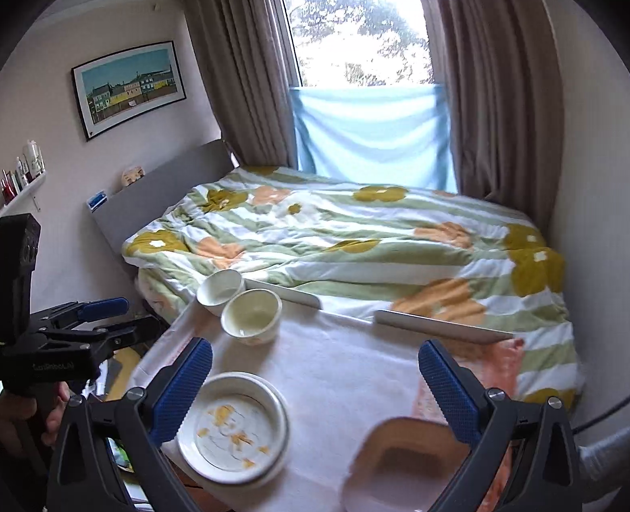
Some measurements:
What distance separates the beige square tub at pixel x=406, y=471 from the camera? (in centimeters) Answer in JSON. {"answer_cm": 20.2}
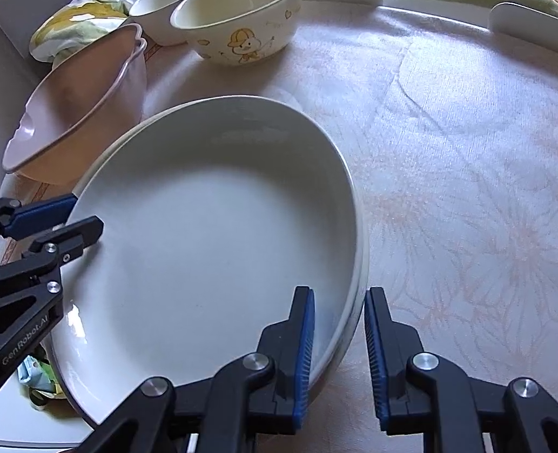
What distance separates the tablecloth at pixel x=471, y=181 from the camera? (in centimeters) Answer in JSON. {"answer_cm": 15.1}
